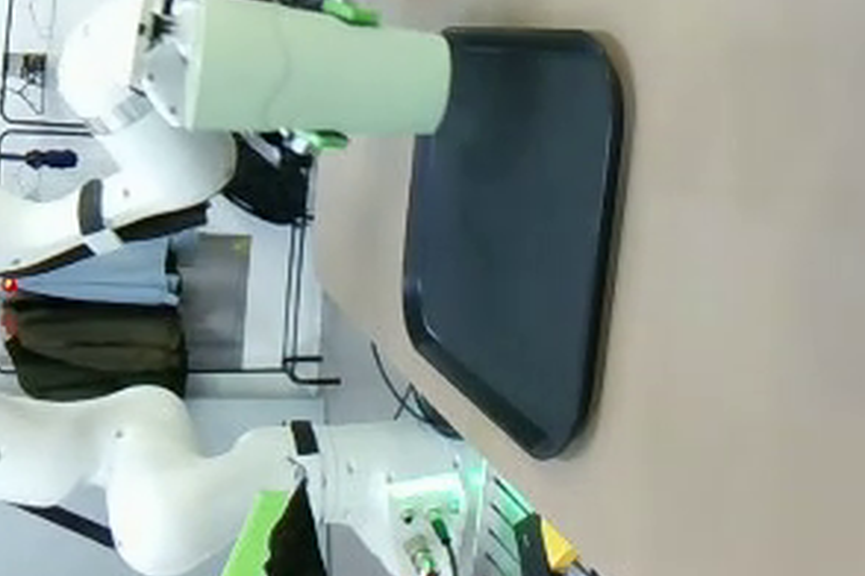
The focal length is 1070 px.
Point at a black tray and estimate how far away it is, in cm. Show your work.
Pixel: (519, 168)
Opposite edges: (491, 416), (531, 30)
Apparent span = √((531 − 491)² + (416 − 30)²) = 388 px
True span ≈ 26.2 cm
Depth = focal length × true span ÷ apparent span = 1070 × 26.2 ÷ 388 = 72.3 cm
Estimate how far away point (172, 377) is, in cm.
408.8
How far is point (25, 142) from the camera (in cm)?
384.8
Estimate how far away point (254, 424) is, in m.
4.459
